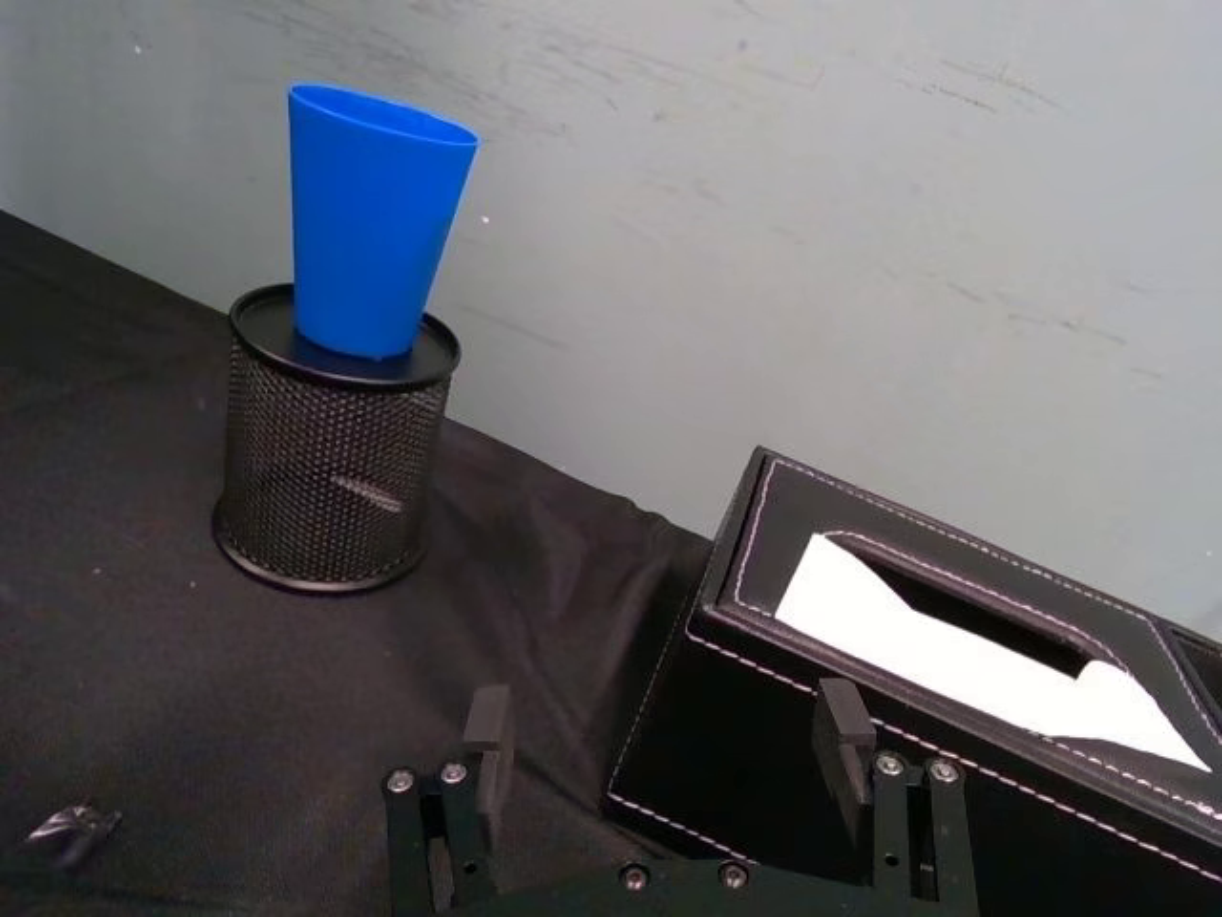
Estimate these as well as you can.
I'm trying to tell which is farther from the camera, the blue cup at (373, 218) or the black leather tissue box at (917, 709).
the blue cup
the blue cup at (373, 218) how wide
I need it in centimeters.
5.0 cm
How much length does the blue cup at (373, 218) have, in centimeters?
9.4 cm
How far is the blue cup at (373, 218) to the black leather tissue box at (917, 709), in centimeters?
21.8 cm
